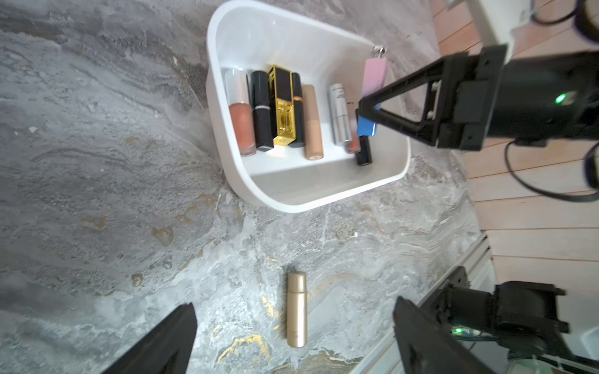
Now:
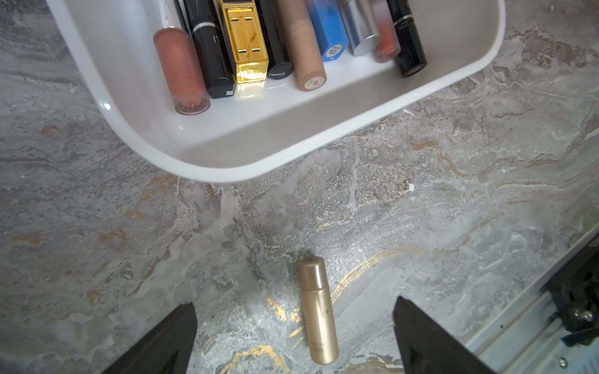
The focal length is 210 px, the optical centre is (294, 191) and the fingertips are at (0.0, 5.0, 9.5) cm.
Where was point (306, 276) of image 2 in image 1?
[294, 282]
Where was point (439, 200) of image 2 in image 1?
[369, 246]
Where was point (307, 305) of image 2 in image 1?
[292, 303]
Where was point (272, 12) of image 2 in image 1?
[299, 111]
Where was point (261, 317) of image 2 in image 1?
[257, 312]
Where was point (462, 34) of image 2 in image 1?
[391, 154]
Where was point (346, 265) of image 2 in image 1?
[314, 280]
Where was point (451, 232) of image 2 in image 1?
[374, 268]
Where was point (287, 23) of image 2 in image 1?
[305, 119]
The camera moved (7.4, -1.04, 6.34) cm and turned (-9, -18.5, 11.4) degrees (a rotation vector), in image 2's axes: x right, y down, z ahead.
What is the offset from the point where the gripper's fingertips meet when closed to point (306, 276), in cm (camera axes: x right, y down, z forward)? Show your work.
In image 1: (294, 282)
Lens distortion: small
Without the rotation = (294, 282) rotated by (9, 18.5, -11.4) degrees = (377, 241)
Parallax in x = 377 − 306 = 71 px
Pixels from centre = 377 − 294 = 83 px
Depth = (focal length × move right − pixels from centre × move ahead) / parallax = (210 × 7.4 − 83 × 6.34) / 71 = (1554 − 526.22) / 71 = 1027.78 / 71 = 14.5 cm
Right of the camera ≈ 0.9 cm
Down from the camera ≈ 5.5 cm
Offset = (right, down, depth) − fingertips = (0.9, 5.5, 14.5) − (0.0, 5.0, 9.5) = (0.9, 0.5, 5.0) cm
Between the fingers? no
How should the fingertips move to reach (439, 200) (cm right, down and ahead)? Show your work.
In image 1: (369, 246)
Lens distortion: small
Without the rotation = (369, 246) rotated by (9, 18.5, -11.4) degrees = (464, 193)
Parallax in x = 464 − 439 = 25 px
Pixels from centre = 464 − 294 = 170 px
Depth = (focal length × move right − pixels from centre × move ahead) / parallax = (210 × 7.4 − 170 × 6.34) / 25 = (1554 − 1077.8) / 25 = 476.2 / 25 = 19.0 cm
Right of the camera = (x − centre x) × depth / focal length = (439 − 294) × 19.0 / 210 = 13.1 cm
Down from the camera = (y − centre y) × depth / focal length = (200 − 191) × 19.0 / 210 = 0.8 cm
Offset = (right, down, depth) − fingertips = (13.1, 0.8, 19.0) − (0.0, 5.0, 9.5) = (13.1, -4.2, 9.5) cm
Between the fingers? no
